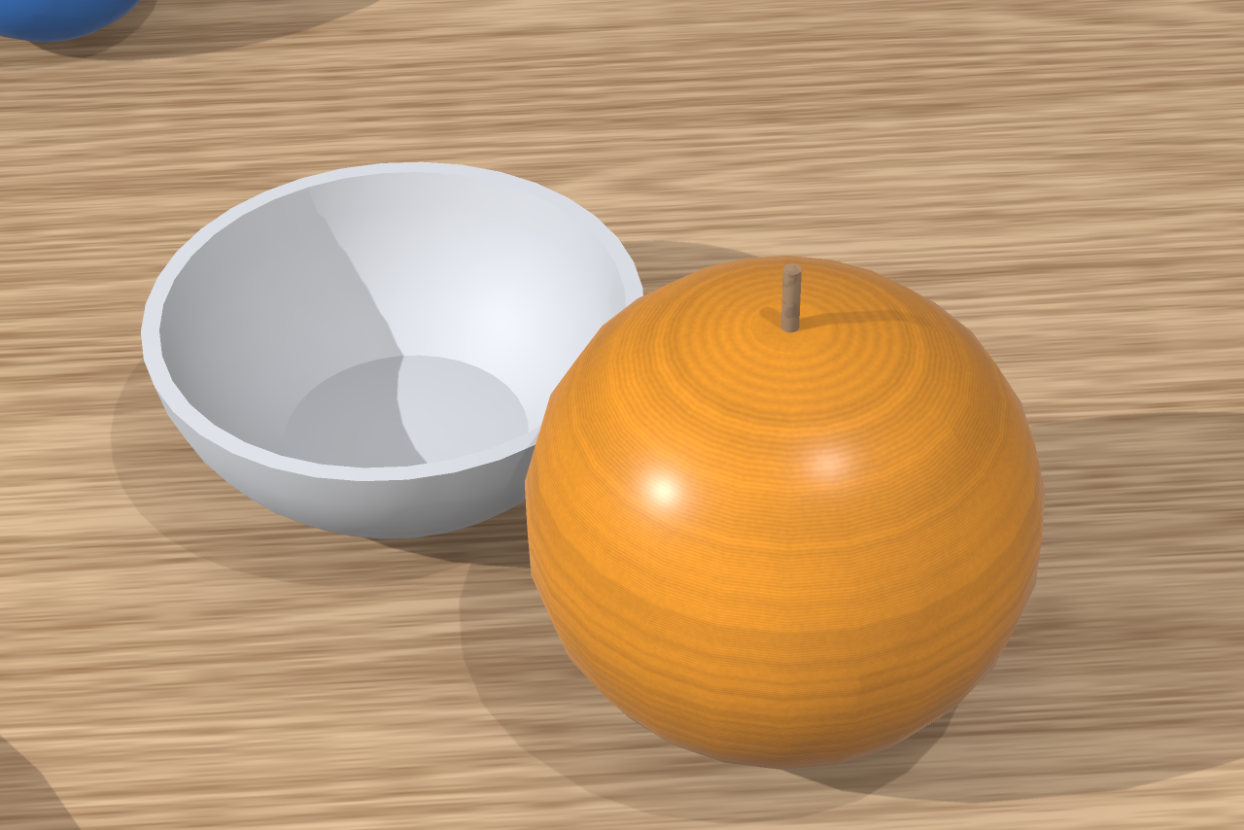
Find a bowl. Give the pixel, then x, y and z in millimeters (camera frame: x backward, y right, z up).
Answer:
(381,340), at (-444, -43, 13)

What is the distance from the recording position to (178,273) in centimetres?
41.7

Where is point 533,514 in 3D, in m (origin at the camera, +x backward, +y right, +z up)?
(-0.357, -0.013, -0.014)

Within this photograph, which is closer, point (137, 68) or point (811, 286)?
point (811, 286)

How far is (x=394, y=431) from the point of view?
42.8 centimetres

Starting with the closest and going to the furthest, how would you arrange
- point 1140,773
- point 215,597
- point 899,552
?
point 899,552 < point 1140,773 < point 215,597

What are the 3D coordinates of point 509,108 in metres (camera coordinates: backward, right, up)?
(-0.508, -0.023, 0.063)

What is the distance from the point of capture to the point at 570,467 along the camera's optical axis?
1.138ft

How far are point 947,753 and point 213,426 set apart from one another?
124 millimetres

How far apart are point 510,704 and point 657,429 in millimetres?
69

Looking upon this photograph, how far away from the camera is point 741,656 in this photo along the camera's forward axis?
0.34m

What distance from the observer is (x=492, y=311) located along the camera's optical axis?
0.44 m

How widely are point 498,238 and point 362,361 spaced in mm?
33

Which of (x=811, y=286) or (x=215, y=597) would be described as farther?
(x=215, y=597)

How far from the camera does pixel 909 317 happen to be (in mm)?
350

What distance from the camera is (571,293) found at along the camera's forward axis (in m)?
0.43

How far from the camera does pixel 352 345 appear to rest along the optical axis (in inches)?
17.42

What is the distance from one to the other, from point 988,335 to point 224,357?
13.7 centimetres
